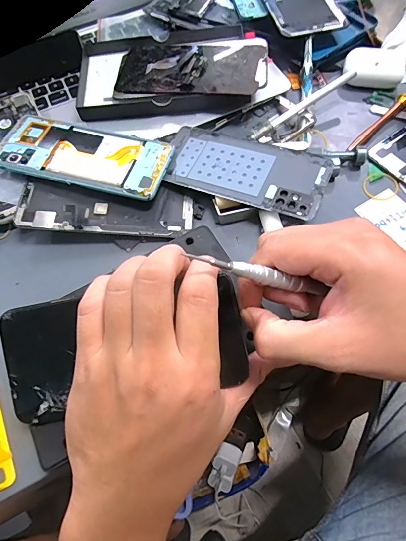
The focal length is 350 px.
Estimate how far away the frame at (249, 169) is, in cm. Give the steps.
Edges: (171, 143), (328, 183)
Actual size ≈ 14.6 cm
Apparent size = √((328 - 171)² + (183 - 143)²) = 162 px
Distance = focal length · actual size / apparent size = 350 · 14.6 / 162 = 31.5 cm
